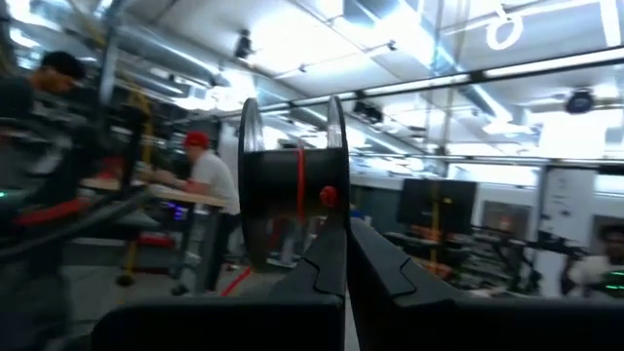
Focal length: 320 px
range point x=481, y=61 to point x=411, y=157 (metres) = 1.96
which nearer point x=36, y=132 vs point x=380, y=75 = point x=36, y=132
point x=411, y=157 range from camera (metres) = 4.90
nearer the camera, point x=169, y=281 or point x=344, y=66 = point x=169, y=281
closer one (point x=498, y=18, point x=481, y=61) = point x=498, y=18
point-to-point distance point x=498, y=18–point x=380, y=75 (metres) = 1.49
